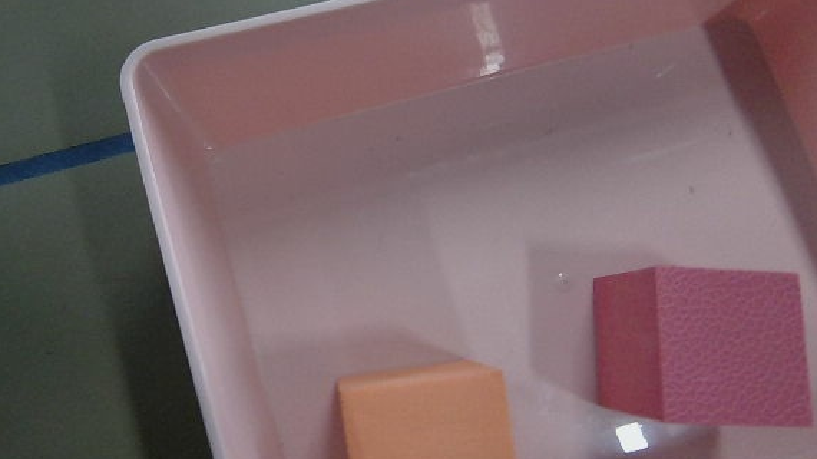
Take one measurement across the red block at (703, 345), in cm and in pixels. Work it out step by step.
True size: about 6.0 cm
Edges: (703, 268), (703, 422)
Size in pixels = 422 - 268 = 154 px
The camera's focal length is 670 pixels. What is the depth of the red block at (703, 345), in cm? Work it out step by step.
Distance = focal length * true size / size in pixels = 670 * 6.0 / 154 = 26.1 cm
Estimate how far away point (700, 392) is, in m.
0.26
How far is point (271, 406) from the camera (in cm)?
30.8
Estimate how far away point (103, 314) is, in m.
0.31
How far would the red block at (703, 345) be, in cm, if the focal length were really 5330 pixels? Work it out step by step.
Distance = focal length * true size / size in pixels = 5330 * 6.0 / 154 = 207.7 cm
